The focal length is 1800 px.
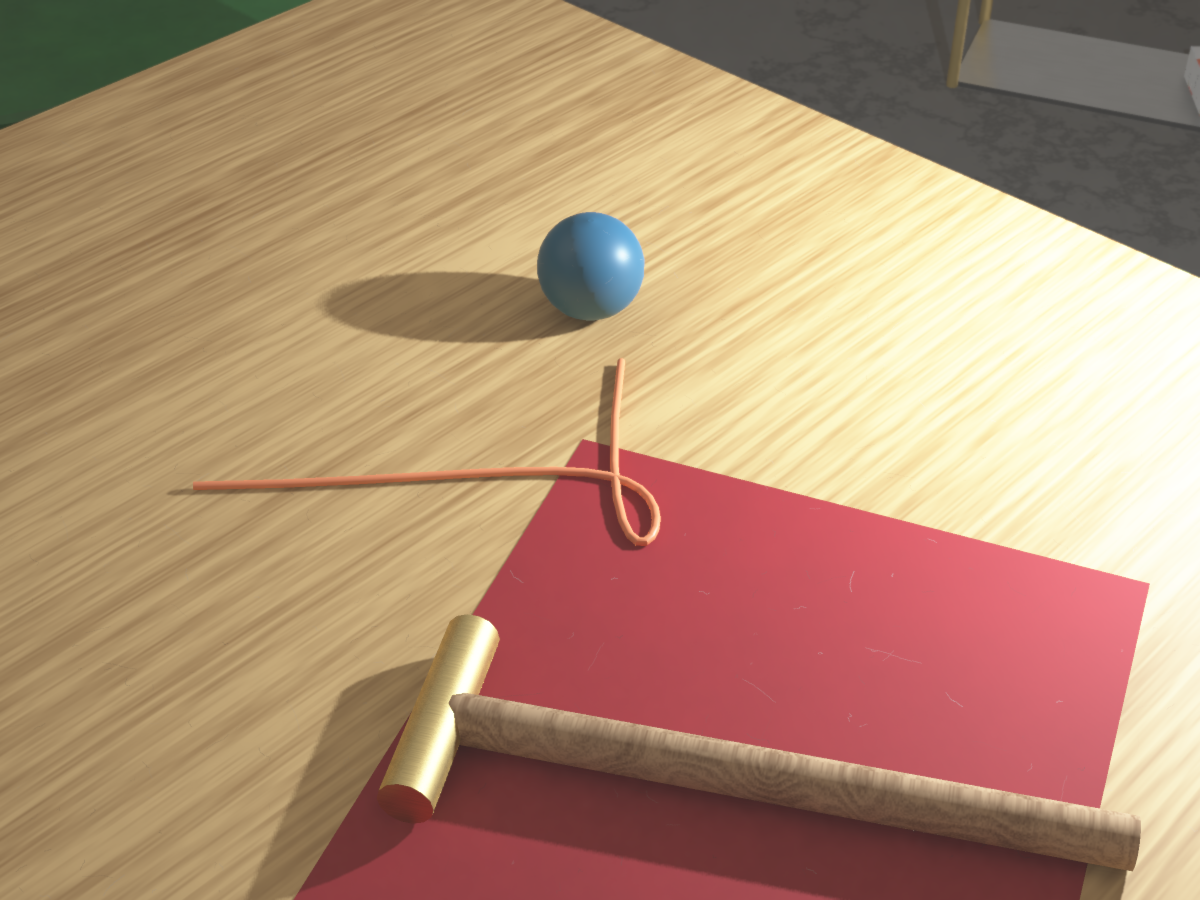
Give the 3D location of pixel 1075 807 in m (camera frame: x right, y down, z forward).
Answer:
(0.212, 0.159, 0.799)

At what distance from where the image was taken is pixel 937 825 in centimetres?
80.3

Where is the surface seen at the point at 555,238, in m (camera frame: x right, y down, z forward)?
(-0.027, -0.128, 1.089)

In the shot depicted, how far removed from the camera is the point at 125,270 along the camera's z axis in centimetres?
116.3

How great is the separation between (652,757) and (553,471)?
0.228 m

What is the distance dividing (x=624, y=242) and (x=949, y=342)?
211 mm

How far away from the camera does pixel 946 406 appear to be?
106.0 centimetres

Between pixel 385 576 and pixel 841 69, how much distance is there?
1.911m

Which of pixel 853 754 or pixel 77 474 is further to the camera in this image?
pixel 77 474

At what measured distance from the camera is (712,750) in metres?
0.822

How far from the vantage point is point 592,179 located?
49.33 inches

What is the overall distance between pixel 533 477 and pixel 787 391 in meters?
0.169

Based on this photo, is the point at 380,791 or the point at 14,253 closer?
the point at 380,791

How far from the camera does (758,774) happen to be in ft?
2.674

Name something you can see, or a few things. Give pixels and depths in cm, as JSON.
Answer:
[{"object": "ball", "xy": [590, 266], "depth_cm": 107.7}]

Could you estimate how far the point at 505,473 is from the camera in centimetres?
100.4

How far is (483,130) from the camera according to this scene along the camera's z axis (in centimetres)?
130.4

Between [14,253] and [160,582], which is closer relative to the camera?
[160,582]
